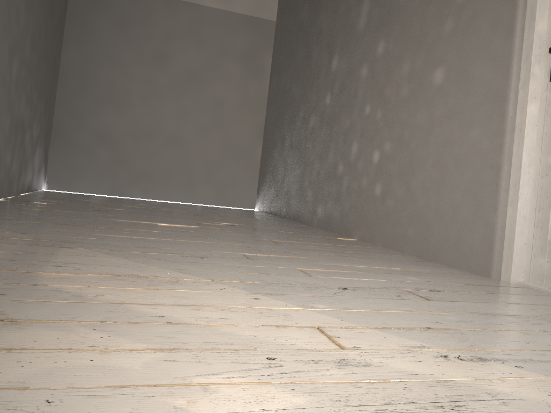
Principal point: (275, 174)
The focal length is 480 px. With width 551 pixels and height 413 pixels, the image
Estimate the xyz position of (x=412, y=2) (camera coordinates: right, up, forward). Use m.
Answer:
(0.94, 1.18, 3.27)

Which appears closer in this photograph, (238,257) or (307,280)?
(307,280)

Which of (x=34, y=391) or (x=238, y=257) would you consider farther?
(x=238, y=257)

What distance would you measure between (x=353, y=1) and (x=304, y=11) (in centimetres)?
137

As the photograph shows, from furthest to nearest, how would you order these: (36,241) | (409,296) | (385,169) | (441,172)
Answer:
(385,169) → (441,172) → (36,241) → (409,296)

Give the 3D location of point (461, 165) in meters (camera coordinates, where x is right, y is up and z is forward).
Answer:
(1.02, 0.05, 2.60)

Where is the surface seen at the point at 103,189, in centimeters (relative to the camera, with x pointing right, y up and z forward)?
(-215, -19, 593)

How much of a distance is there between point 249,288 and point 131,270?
1.32 ft

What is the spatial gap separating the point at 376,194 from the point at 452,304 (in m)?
1.86

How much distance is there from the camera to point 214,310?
3.94 ft

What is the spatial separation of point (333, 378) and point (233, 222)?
3123 millimetres

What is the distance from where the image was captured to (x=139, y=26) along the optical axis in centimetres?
605

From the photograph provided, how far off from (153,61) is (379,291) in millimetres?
5167

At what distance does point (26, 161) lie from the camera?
177 inches

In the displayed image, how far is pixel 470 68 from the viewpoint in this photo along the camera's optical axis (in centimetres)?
262

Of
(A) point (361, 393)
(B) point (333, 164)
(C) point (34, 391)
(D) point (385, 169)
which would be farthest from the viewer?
(B) point (333, 164)

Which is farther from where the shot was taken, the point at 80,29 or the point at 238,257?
the point at 80,29

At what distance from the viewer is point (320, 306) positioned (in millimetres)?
1363

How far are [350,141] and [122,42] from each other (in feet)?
11.6

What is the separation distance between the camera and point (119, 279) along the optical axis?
4.64ft

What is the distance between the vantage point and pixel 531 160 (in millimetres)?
2274

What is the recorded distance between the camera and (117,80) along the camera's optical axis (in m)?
5.97

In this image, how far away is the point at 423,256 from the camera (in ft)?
9.29
